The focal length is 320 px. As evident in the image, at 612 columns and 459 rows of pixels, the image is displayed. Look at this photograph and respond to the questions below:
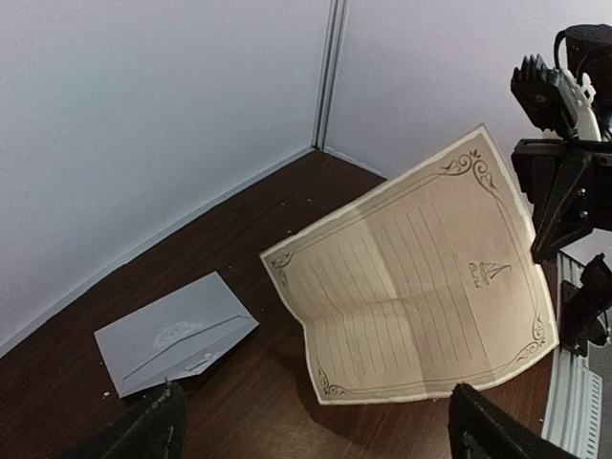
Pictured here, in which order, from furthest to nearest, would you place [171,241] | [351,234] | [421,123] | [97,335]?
1. [421,123]
2. [171,241]
3. [97,335]
4. [351,234]

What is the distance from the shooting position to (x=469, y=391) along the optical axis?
0.082m

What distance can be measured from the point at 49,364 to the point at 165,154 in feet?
1.274

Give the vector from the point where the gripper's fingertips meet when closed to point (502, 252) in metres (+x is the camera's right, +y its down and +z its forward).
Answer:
(0.125, -0.044, 0.097)

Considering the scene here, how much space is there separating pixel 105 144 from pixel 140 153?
0.220 feet

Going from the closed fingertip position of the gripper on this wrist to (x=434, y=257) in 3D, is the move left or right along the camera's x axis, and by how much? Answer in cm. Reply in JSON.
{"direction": "right", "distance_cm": 8.6}

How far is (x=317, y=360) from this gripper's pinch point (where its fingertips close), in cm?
25.1

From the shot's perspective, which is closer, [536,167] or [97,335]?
[536,167]

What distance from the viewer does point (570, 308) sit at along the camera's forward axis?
49.4cm

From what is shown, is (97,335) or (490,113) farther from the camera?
(490,113)

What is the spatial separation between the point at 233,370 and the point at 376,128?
0.676 meters

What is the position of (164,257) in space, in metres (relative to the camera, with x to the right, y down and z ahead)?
(-0.256, 0.031, 0.511)

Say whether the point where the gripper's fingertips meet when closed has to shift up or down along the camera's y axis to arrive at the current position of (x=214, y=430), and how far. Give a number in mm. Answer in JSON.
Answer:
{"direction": "down", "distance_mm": 172}

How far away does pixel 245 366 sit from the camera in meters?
0.391

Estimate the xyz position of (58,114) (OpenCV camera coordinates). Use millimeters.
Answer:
(-337, -165, 311)

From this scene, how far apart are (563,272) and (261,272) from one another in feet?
2.240

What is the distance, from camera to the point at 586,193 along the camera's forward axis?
0.577 feet

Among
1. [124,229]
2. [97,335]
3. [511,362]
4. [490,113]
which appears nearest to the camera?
[511,362]

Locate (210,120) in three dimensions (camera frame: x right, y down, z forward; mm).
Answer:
(-193, -221, 553)

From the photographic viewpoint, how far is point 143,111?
1.396 feet

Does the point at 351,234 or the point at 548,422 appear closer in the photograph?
the point at 351,234

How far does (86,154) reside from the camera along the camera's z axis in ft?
1.228

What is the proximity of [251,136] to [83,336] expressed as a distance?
20.12 inches

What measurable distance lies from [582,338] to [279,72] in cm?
83.4

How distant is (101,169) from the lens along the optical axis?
1.337 ft

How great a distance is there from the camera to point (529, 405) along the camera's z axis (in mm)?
368

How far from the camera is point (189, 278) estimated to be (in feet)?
1.593
